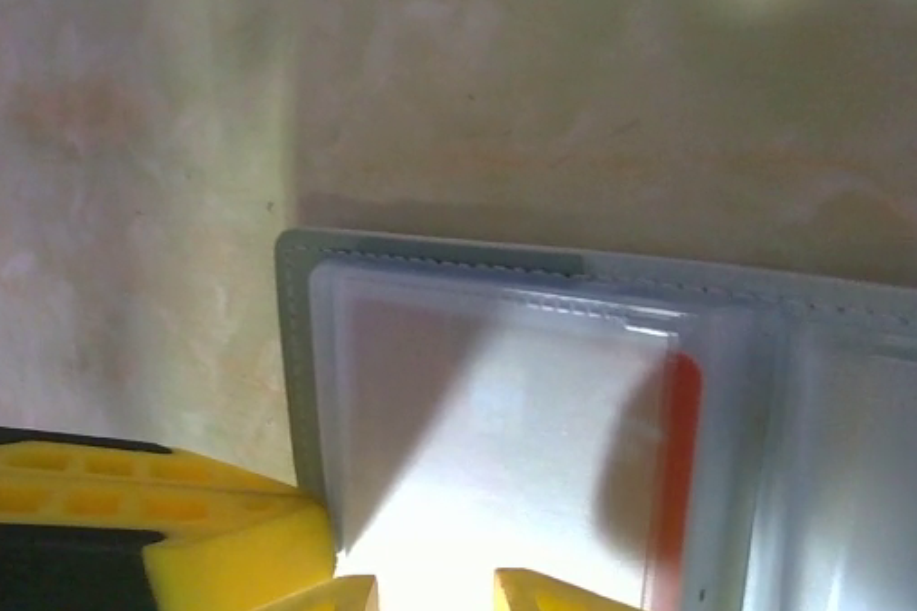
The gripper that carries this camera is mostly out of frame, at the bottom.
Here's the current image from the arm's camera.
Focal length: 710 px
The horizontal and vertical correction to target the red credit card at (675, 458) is 2.8 centimetres right and 2.4 centimetres up.
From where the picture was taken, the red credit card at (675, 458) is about 8.3 centimetres away.
